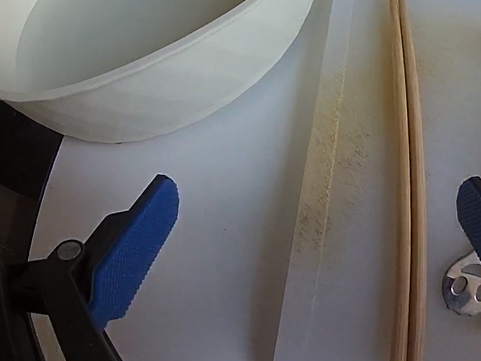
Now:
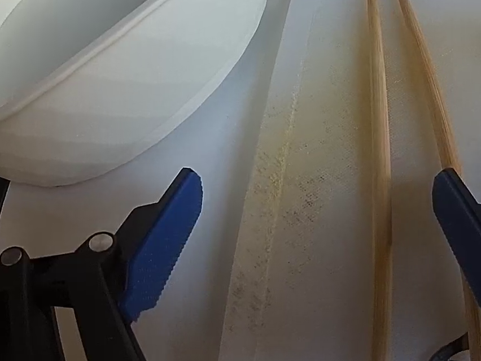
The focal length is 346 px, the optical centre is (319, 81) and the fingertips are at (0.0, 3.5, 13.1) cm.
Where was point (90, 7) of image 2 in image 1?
out of view
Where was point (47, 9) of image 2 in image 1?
out of view
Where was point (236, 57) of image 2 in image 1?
[293, 39]
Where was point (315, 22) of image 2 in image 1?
[353, 15]
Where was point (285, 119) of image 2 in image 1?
[336, 90]
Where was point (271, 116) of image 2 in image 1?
[325, 87]
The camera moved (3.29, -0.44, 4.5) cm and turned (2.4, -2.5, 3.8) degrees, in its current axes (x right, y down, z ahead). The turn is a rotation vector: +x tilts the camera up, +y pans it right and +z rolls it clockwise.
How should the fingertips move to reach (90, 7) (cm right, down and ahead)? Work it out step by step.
Same point in image 1: out of view, so can't triangulate
Depth ≈ 19.9 cm
Right of the camera ≈ -16.0 cm
Down from the camera ≈ -5.1 cm
Offset = (right, down, depth) - fingertips = (-16.0, -5.1, 19.9) - (0.0, 3.5, 13.1) = (-16.0, -8.6, 6.8) cm
Would closing now pinch that exact spot? no
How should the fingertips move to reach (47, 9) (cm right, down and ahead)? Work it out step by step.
Same point in image 1: out of view, so can't triangulate
Depth ≈ 20.9 cm
Right of the camera ≈ -21.8 cm
Down from the camera ≈ -5.7 cm
Offset = (right, down, depth) - fingertips = (-21.8, -5.7, 20.9) - (0.0, 3.5, 13.1) = (-21.8, -9.2, 7.8) cm
Would closing now pinch that exact spot? no
